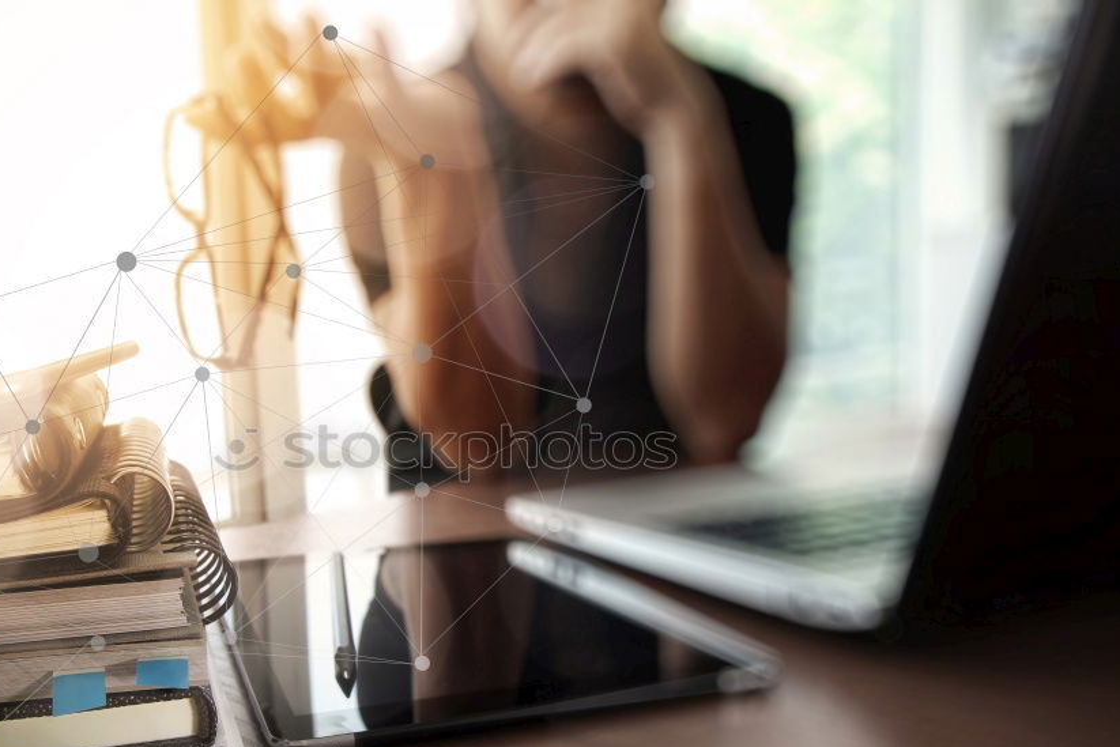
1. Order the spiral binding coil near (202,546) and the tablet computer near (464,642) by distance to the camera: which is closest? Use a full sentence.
Between the spiral binding coil near (202,546) and the tablet computer near (464,642), the one more in the foreground is the spiral binding coil.
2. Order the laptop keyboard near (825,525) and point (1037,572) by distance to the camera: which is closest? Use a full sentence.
Between the laptop keyboard near (825,525) and point (1037,572), the one more in the foreground is point (1037,572).
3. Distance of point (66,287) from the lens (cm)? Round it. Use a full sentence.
Point (66,287) appears at a camera distance of 42 cm.
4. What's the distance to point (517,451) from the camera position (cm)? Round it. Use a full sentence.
Seen from the camera, point (517,451) lies at a depth of 57 cm.
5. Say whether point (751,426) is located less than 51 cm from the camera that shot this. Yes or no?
no
